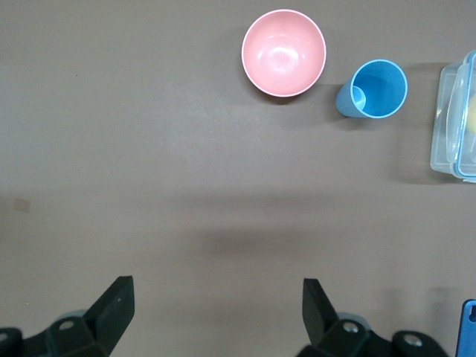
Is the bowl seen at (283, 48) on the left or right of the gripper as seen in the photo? Right!
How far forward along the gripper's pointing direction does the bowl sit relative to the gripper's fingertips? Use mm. About 357 millimetres.
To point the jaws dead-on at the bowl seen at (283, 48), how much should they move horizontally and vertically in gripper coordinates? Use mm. Right: 89 millimetres and up: 245 millimetres.
